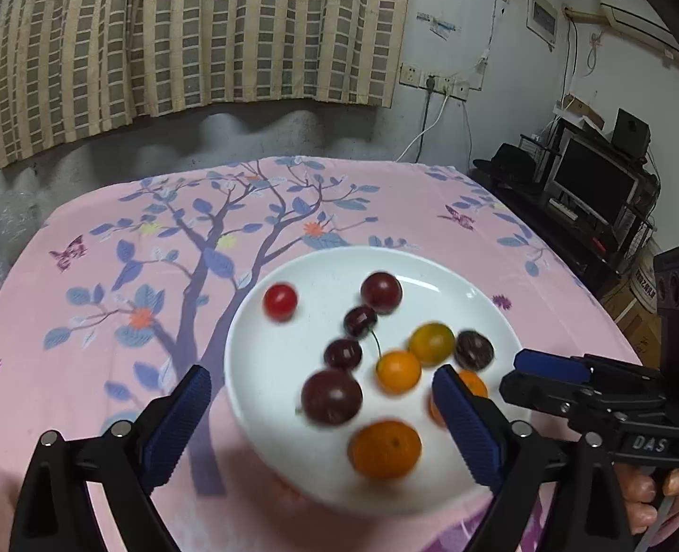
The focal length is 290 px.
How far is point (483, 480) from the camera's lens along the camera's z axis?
0.206ft

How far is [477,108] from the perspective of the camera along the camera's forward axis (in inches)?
40.25

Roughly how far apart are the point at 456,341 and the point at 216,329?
0.213 meters

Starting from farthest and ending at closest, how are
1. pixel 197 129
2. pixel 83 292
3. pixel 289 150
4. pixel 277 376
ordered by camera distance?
pixel 289 150 → pixel 197 129 → pixel 83 292 → pixel 277 376

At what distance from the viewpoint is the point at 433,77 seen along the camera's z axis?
896 mm

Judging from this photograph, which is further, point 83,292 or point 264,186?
point 264,186

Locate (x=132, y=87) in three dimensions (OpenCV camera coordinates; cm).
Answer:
(-51.9, -49.8, 48.5)

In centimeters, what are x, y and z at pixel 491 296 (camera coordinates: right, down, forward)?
(18.9, 2.4, 32.5)

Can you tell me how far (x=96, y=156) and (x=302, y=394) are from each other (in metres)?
1.023

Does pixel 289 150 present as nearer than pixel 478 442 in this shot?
No

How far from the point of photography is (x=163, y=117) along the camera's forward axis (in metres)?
0.688

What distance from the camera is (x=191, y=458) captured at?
15.2cm

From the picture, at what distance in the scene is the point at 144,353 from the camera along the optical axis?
206 millimetres

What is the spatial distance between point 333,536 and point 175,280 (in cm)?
27.6

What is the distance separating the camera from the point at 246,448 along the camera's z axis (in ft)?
0.545

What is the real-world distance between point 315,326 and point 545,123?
1674 mm

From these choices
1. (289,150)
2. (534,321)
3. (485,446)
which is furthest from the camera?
(289,150)

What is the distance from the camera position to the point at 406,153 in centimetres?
107.4

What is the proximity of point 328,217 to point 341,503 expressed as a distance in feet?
1.109

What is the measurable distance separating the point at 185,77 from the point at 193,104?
8.8 centimetres

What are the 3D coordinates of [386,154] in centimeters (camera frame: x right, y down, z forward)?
(18.8, -47.7, 106.5)

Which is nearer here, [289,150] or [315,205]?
[315,205]

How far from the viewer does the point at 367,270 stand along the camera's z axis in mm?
307
